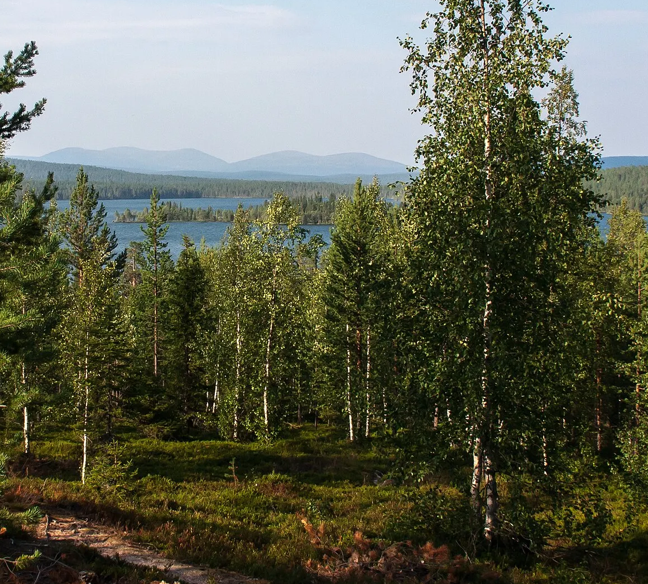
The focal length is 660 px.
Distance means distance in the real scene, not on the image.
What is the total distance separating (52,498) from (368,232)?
71.2 feet

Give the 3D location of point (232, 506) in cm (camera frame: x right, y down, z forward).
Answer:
(-307, 713, 2356)

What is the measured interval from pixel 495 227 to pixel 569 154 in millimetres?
2504

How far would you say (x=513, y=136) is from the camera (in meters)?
14.3

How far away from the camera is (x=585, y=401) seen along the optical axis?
88.7ft

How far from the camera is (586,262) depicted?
19.6 meters

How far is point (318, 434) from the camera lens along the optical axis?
4214 cm

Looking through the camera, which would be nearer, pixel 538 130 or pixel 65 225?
pixel 538 130

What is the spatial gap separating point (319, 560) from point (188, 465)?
16.2m

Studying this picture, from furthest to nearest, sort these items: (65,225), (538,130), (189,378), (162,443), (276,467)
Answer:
(65,225)
(189,378)
(162,443)
(276,467)
(538,130)

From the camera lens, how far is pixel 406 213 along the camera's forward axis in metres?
15.9

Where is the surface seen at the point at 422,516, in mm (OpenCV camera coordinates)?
(2485, 5577, 17534)

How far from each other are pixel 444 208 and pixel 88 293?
16.0 metres

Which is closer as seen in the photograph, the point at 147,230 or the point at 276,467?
the point at 276,467

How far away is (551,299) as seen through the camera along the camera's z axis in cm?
1634

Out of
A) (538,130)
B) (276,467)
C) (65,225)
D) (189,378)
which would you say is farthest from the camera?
(65,225)

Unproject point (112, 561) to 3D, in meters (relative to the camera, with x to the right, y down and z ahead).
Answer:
(-4.47, 5.64, 14.96)

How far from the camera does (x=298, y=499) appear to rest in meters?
25.1

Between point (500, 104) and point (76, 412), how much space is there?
21351mm

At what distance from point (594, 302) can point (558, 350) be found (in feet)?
6.98

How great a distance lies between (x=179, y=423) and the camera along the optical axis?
42.7 meters

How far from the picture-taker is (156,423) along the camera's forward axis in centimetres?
4277

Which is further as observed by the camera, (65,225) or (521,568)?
(65,225)
